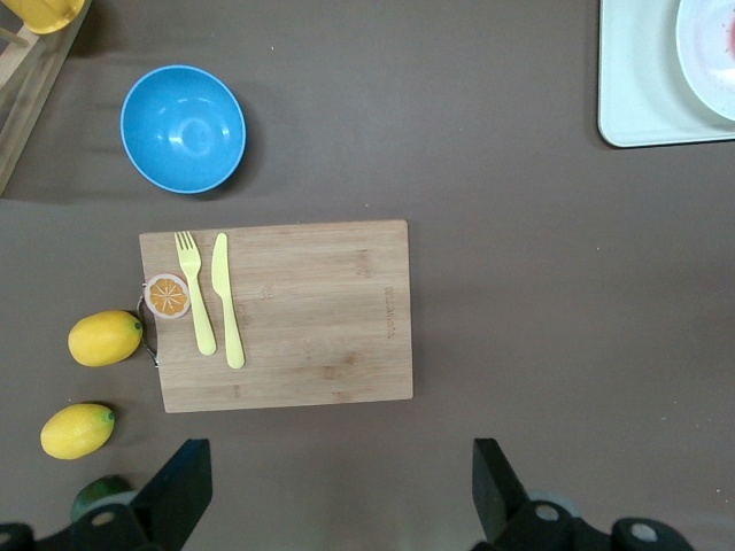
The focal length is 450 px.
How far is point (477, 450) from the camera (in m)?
0.144
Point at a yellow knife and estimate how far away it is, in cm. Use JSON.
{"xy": [221, 266], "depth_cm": 55.3}
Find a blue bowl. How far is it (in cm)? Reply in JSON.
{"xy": [182, 121], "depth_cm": 52.1}
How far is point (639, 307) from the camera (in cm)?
59.7
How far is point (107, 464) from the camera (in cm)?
61.0
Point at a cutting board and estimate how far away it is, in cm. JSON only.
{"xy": [323, 292], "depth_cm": 56.6}
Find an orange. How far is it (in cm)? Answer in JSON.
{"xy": [167, 292], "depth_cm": 55.5}
